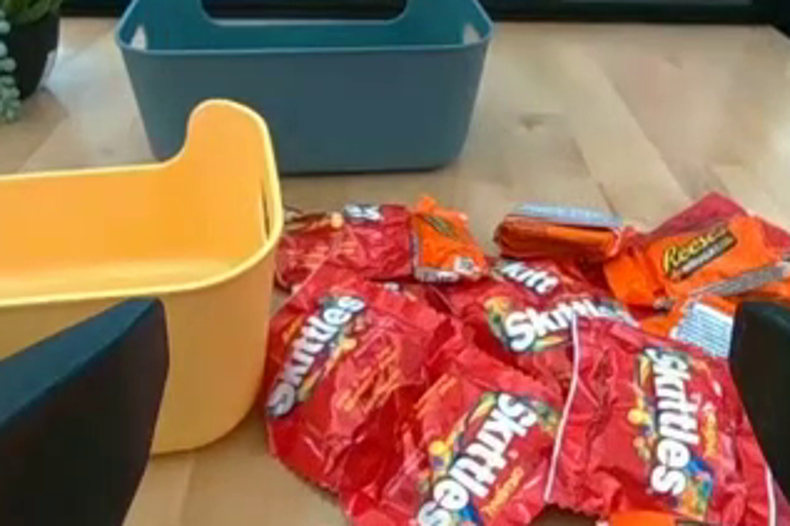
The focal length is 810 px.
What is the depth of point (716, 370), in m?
0.290
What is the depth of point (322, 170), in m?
0.456
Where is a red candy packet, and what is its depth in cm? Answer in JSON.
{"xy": [452, 502], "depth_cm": 25.1}
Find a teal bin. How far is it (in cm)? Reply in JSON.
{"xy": [360, 88], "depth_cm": 42.4}
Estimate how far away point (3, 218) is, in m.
0.349
